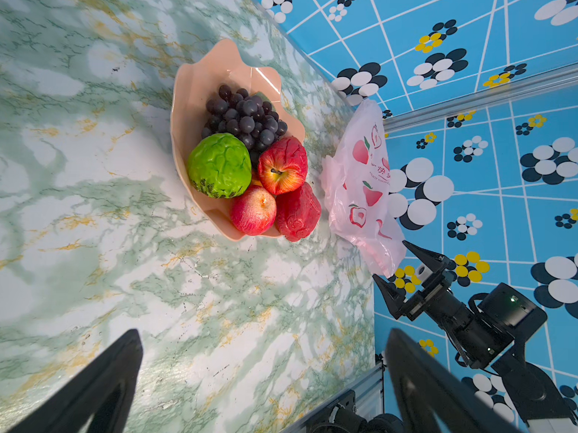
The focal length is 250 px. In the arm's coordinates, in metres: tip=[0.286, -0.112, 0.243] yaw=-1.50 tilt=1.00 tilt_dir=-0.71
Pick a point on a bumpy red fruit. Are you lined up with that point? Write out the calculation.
Bumpy red fruit: at (297, 204)
Spot straight below the gripper: (86, 283)
Gap right in the picture: about 0.210 m
Gap up in the picture: about 0.086 m
Picture right, in the arm's axes = (cos(yaw), sin(yaw)) = (cos(-1.50), sin(-1.50)) = (0.071, -0.997)
Picture up, in the arm's axes = (-sin(yaw), cos(yaw)) = (0.997, 0.071)
Move = gap right * picture right + gap up * picture up = 0.210 * (0.071, -0.997) + 0.086 * (0.997, 0.071) = (0.101, -0.203) m
Goal = tip + move = (0.286, -0.112) + (0.101, -0.203) = (0.387, -0.315) m
Distance to move = sqrt(0.101^2 + (-0.203)^2) = 0.227 m
Lined up (within 0.02 m)? 0.227 >= 0.02, so no
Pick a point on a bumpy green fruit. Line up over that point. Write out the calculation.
Bumpy green fruit: at (218, 162)
Spot straight below the gripper: (86, 283)
Gap right in the picture: about 0.085 m
Gap up in the picture: about 0.116 m
Picture right, in the arm's axes = (cos(yaw), sin(yaw)) = (cos(-1.50), sin(-1.50)) = (0.071, -0.997)
Picture up, in the arm's axes = (-sin(yaw), cos(yaw)) = (0.997, 0.071)
Move = gap right * picture right + gap up * picture up = 0.085 * (0.071, -0.997) + 0.116 * (0.997, 0.071) = (0.122, -0.077) m
Goal = tip + move = (0.286, -0.112) + (0.122, -0.077) = (0.408, -0.189) m
Distance to move = sqrt(0.122^2 + (-0.077)^2) = 0.144 m
Lined up before moving (within 0.02 m)? 0.144 >= 0.02, so no
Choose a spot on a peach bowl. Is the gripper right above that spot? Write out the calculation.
Peach bowl: at (221, 67)
Spot straight below the gripper: (86, 283)
Gap right in the picture: about 0.114 m
Gap up in the picture: about 0.255 m
Picture right, in the arm's axes = (cos(yaw), sin(yaw)) = (cos(-1.50), sin(-1.50)) = (0.071, -0.997)
Picture up, in the arm's axes = (-sin(yaw), cos(yaw)) = (0.997, 0.071)
Move = gap right * picture right + gap up * picture up = 0.114 * (0.071, -0.997) + 0.255 * (0.997, 0.071) = (0.262, -0.096) m
Goal = tip + move = (0.286, -0.112) + (0.262, -0.096) = (0.548, -0.208) m
Distance to move = sqrt(0.262^2 + (-0.096)^2) = 0.279 m
Lined up (within 0.02 m)? 0.279 >= 0.02, so no
